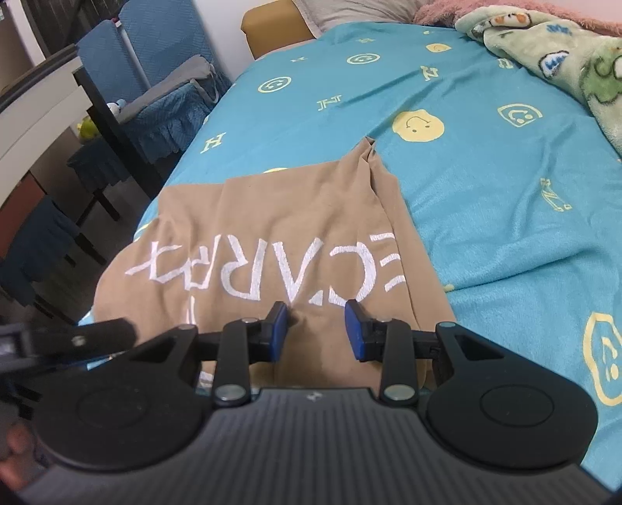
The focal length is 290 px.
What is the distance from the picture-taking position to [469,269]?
0.177 metres

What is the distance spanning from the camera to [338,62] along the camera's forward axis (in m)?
0.550

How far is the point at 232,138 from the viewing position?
0.425m

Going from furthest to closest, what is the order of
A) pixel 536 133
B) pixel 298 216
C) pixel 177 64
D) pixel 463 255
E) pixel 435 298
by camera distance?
1. pixel 177 64
2. pixel 536 133
3. pixel 298 216
4. pixel 463 255
5. pixel 435 298

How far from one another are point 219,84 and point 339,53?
0.621 metres

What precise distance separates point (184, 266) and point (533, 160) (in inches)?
14.31

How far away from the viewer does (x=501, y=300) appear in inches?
6.36

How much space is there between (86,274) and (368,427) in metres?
1.478

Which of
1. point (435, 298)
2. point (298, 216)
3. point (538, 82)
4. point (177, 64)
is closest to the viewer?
point (435, 298)

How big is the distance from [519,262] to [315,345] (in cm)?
15.2

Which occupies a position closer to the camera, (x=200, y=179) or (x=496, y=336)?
(x=496, y=336)

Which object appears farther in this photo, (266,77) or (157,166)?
(157,166)

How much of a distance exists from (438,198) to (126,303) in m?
0.262

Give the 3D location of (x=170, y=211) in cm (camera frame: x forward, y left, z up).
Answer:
(22.3, 12.4, 2.5)

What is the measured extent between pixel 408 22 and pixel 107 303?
104.9 centimetres

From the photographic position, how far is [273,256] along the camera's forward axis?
0.602ft

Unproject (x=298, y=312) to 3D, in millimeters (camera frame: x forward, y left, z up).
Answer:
(149, 9, -37)

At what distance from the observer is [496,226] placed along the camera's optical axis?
0.657 ft

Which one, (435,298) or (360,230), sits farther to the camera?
(360,230)

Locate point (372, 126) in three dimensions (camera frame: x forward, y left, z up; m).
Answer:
(0.332, -0.069, 0.142)

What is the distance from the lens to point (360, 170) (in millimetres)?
235

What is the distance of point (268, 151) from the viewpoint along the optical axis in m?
0.358

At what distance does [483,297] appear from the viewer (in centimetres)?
16.6
